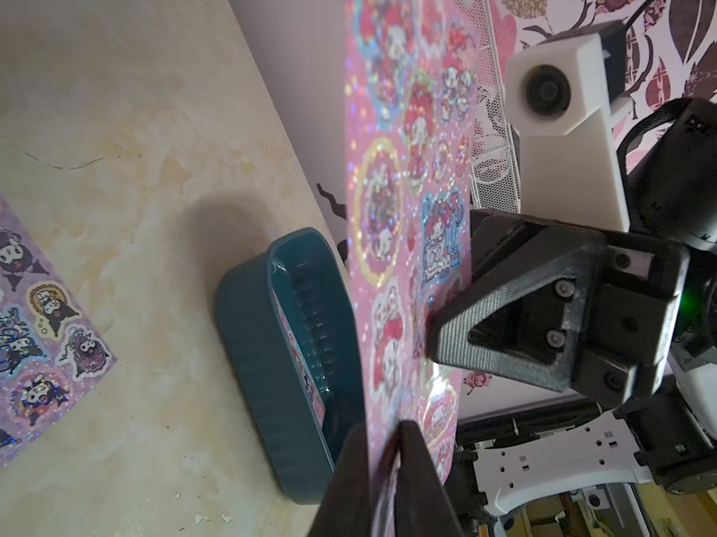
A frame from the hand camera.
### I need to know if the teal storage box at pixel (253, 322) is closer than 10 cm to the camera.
No

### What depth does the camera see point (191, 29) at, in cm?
~39.9 cm

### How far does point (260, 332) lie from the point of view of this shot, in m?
~0.298 m

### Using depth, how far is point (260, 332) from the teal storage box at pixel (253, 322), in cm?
~0.9 cm

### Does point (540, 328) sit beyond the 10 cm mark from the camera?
Yes

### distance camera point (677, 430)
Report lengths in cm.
~37.1 cm

